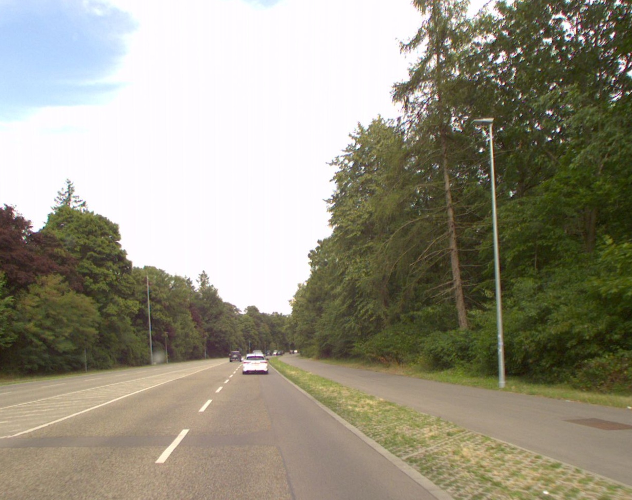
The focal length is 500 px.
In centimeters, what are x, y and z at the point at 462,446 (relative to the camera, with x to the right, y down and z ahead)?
(218, 294, 752)

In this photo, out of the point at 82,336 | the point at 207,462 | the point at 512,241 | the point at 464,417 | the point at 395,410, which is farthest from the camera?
the point at 82,336

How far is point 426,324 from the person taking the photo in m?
31.8

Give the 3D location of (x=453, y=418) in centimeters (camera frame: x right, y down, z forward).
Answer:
(280, 348, 1042)

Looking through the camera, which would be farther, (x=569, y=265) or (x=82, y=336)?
(x=82, y=336)

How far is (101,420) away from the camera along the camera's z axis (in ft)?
34.0

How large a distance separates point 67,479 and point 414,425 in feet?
21.3

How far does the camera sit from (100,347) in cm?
5408

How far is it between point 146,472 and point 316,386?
1533 centimetres

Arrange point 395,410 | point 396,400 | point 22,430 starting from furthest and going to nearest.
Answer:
point 396,400 → point 395,410 → point 22,430

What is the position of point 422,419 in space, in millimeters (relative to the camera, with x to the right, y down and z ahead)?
(2164, 3479, 10289)

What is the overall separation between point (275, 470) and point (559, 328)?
36.1 ft

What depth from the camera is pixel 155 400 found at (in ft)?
49.3

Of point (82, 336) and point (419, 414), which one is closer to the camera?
point (419, 414)

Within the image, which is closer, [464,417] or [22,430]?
[22,430]

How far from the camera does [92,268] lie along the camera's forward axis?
170 ft

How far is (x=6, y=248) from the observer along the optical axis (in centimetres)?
3703

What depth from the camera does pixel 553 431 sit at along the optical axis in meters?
8.63

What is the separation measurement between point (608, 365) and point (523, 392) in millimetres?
2171

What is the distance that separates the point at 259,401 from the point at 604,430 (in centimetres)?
873

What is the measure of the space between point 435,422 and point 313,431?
8.36ft

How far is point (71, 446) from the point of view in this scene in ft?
23.9

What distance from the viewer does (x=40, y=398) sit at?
16.1 meters
